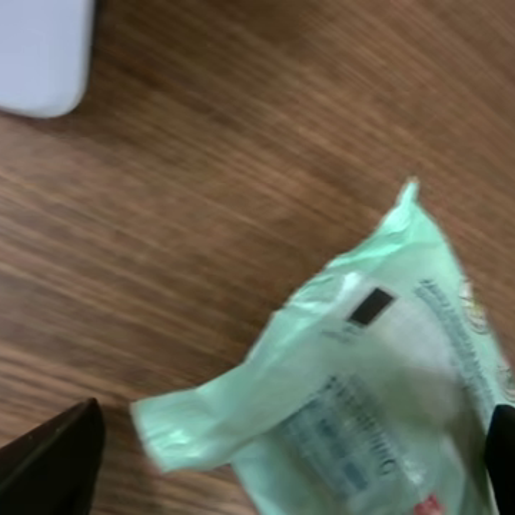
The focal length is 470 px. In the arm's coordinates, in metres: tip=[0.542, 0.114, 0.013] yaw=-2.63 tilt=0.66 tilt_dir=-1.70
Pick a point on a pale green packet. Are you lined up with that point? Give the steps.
Pale green packet: pixel (369, 385)
Spot straight below the gripper: (293, 426)
Offset right in the picture ≈ 0.013 m
Offset up in the picture ≈ 0.009 m
Picture right, in the arm's axes = (cos(yaw), sin(yaw)) = (cos(-2.63), sin(-2.63)) = (-0.872, -0.490)
Picture up, in the arm's axes = (-sin(yaw), cos(yaw)) = (0.490, -0.872)
Move = offset right × picture right + offset up × picture up = 0.013 × (-0.872, -0.490) + 0.009 × (0.490, -0.872) = (-0.007, -0.014) m
Target = tip + move = (0.542, 0.114) + (-0.007, -0.014) = (0.535, 0.100) m
Distance to move = √((-0.007)² + (-0.014)²) = 0.016 m
Lined up (within 0.02 m)? 0.016 < 0.02, so yes
